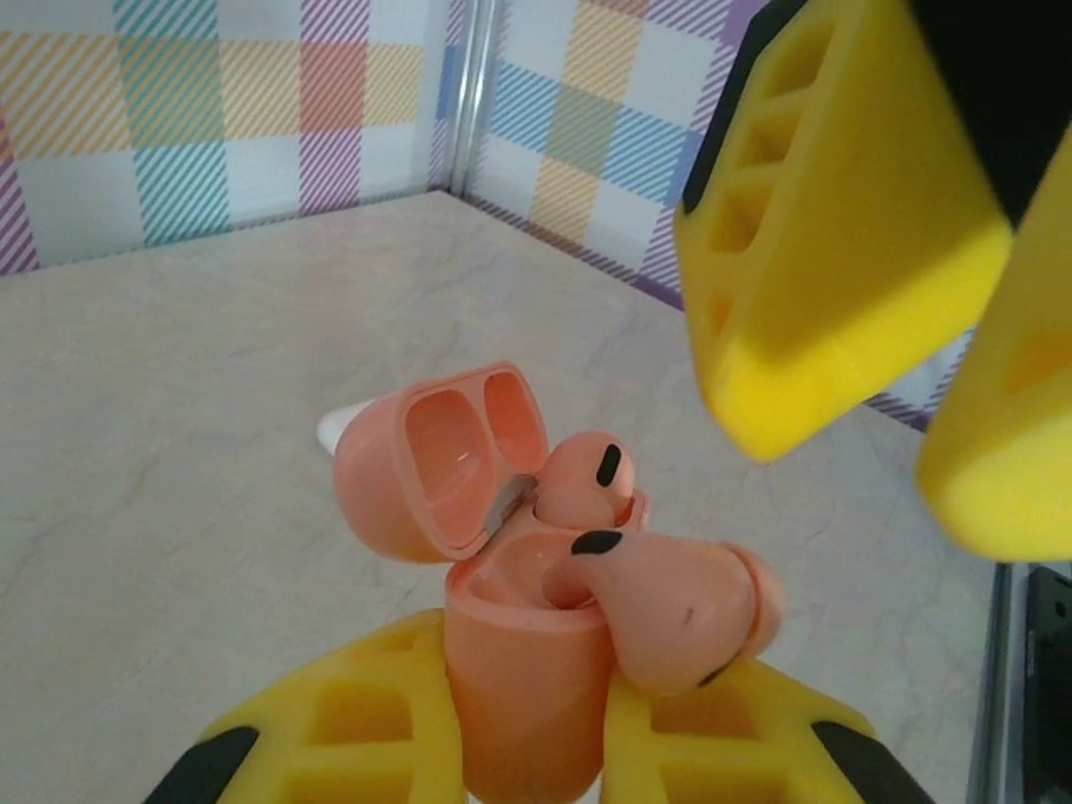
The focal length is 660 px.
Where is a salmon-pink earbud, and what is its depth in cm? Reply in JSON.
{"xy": [587, 478], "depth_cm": 10.0}
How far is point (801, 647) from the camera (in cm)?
38.0
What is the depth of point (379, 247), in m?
0.688
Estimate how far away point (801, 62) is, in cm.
9.2
